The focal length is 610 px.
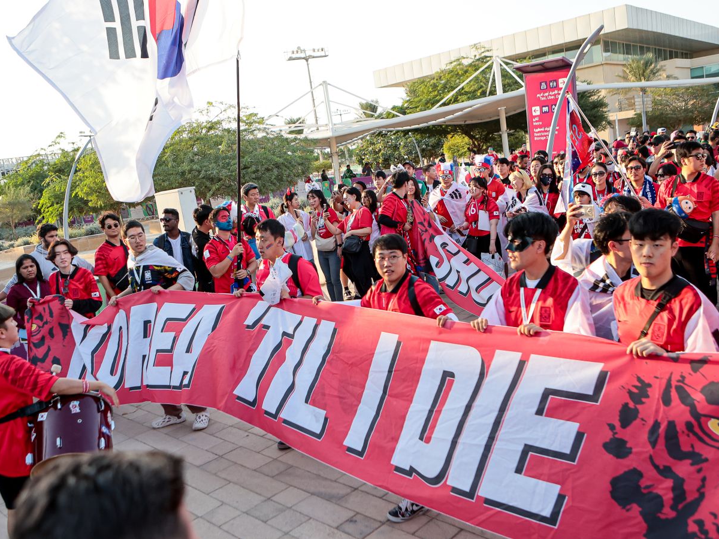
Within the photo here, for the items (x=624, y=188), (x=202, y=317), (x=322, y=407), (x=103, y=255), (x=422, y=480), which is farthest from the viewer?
(x=624, y=188)

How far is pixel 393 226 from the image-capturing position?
7269mm

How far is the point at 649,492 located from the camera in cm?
256

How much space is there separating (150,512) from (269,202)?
31.5m

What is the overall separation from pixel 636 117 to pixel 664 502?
5603cm

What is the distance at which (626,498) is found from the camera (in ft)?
8.55

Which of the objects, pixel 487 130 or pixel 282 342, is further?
pixel 487 130

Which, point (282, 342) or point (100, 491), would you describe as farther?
point (282, 342)

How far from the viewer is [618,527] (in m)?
2.60

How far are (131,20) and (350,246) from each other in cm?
334

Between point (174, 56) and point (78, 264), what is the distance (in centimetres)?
249

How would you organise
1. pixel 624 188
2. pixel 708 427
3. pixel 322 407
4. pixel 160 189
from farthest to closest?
pixel 160 189
pixel 624 188
pixel 322 407
pixel 708 427

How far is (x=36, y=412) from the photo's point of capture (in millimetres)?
3408

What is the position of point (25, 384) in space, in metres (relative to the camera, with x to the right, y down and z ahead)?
(-1.80, 0.62, 3.28)

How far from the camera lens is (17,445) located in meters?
3.37

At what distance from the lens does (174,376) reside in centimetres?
505

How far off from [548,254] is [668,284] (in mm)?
743

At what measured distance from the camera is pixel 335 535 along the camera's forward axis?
3509 mm

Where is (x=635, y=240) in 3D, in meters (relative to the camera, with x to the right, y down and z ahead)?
(1.35, -0.14, 3.00)

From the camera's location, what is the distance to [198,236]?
6931 millimetres

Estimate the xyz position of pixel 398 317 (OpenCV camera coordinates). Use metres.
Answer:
(0.24, 0.30, 3.80)

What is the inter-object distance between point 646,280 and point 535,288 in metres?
0.64

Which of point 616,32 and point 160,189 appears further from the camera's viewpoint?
point 616,32
